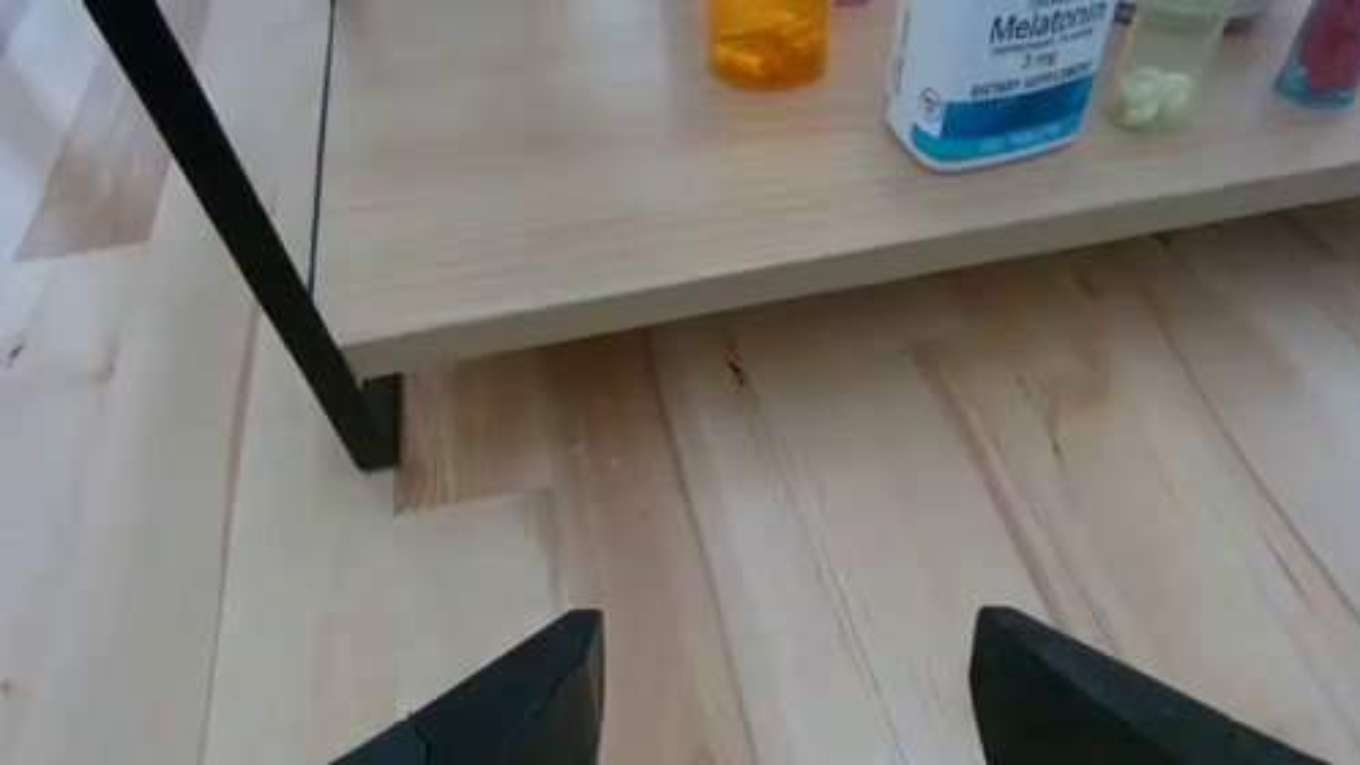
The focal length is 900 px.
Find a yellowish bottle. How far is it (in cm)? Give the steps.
Position in the image: (768, 58)
Edges: (711, 45), (826, 45)
Size in the image = 826 - 711 = 115 px
True size ~ 3.5 cm
Distance = focal length * true size / size in the image = 900 * 3.5 / 115 = 27.4 cm
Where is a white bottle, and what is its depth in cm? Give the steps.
Position in the image: (992, 66)
Edges: (888, 86), (1091, 86)
Size in the image = 1091 - 888 = 203 px
True size ~ 5.2 cm
Distance = focal length * true size / size in the image = 900 * 5.2 / 203 = 23.1 cm
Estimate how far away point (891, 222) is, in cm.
23.7
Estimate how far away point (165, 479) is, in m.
0.25
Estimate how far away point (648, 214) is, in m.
0.24
